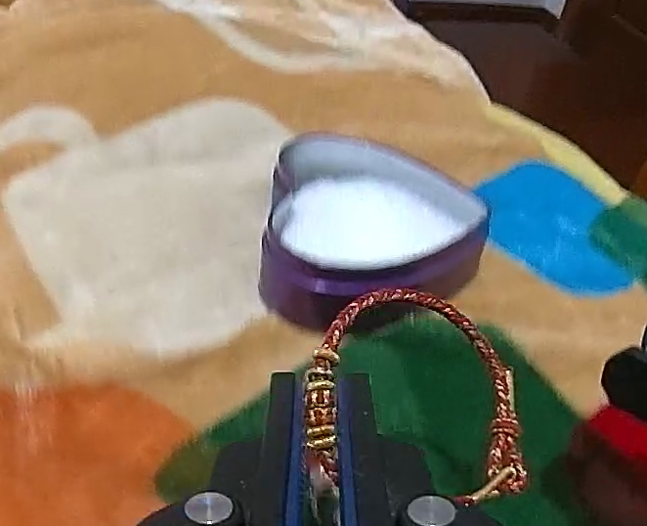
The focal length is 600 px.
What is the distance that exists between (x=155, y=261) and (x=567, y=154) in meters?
0.275

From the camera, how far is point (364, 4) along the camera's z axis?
674 millimetres

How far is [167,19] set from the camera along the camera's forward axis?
359mm

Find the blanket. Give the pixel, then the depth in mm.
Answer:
(29, 199), 256 mm

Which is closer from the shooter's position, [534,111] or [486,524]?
[486,524]

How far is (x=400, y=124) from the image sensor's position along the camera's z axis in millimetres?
352

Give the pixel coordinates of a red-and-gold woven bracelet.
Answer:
(424,366)

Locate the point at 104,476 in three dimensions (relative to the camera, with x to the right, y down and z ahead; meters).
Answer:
(-0.068, 0.067, 0.171)

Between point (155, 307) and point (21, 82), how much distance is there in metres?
0.169

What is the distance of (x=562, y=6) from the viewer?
6.702 ft

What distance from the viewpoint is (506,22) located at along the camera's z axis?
2.093 m

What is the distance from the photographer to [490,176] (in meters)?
0.331

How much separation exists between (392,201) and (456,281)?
49mm

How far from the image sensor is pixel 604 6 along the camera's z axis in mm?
1852

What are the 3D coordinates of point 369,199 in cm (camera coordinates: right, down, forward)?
(2.1, -2.9, 27.6)

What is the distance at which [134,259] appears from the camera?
0.816 ft

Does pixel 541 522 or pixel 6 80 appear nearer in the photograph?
pixel 541 522

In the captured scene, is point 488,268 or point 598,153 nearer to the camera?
point 488,268

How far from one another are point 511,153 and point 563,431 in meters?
0.190
